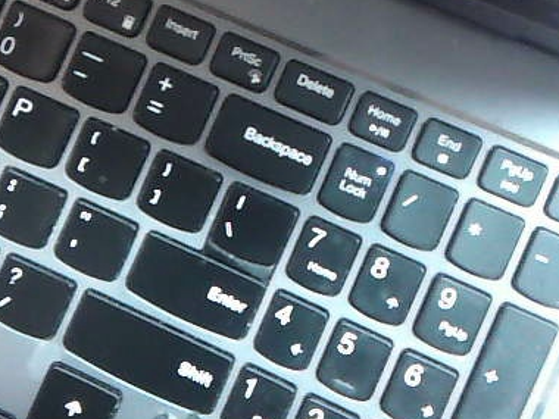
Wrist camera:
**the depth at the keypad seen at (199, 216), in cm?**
~15.8 centimeters

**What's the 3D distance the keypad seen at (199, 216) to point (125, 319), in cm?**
~3.0 centimeters

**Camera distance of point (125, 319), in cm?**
~16.0 centimeters

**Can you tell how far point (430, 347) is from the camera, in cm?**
~16.0 centimeters

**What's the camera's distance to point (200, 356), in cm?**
~16.0 centimeters

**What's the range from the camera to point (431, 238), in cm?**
~15.8 centimeters

